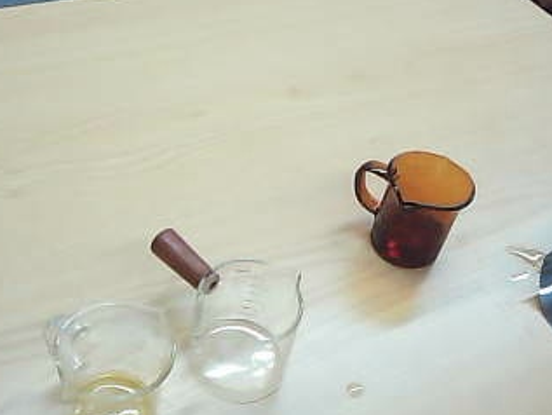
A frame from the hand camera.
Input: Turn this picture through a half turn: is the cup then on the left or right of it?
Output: left
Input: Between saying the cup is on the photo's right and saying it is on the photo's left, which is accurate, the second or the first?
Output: the first
